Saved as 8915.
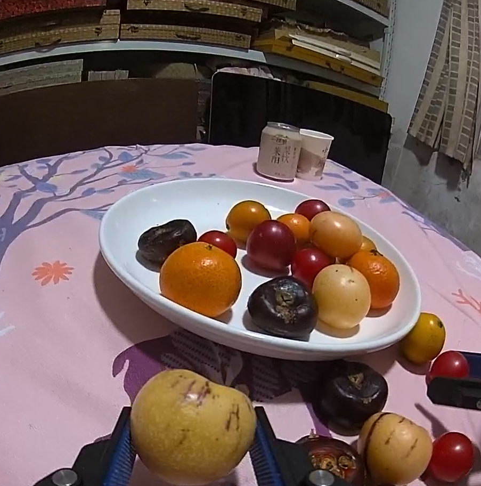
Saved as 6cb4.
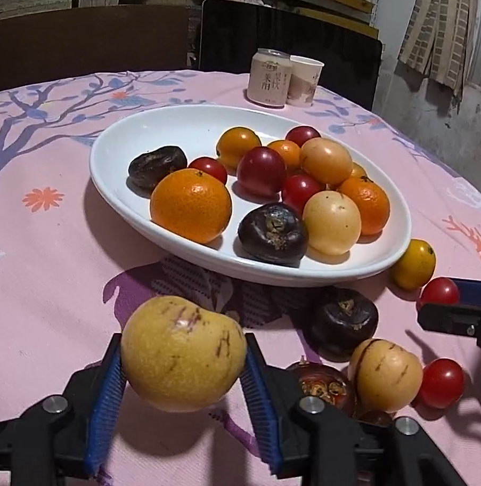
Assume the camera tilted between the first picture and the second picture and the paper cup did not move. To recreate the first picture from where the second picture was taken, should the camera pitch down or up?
up
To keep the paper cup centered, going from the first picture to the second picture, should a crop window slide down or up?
up
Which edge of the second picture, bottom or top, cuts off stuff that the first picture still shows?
top
